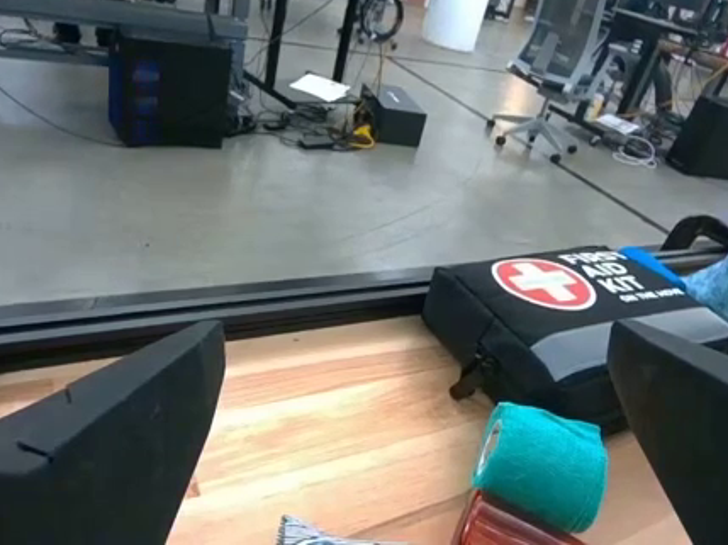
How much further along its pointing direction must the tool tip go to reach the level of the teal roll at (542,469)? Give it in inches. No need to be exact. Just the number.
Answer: 4
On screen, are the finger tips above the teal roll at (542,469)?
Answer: yes
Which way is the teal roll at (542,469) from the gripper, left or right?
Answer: right
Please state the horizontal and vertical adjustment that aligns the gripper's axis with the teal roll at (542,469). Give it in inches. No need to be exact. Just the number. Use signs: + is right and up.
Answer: (3, -5)
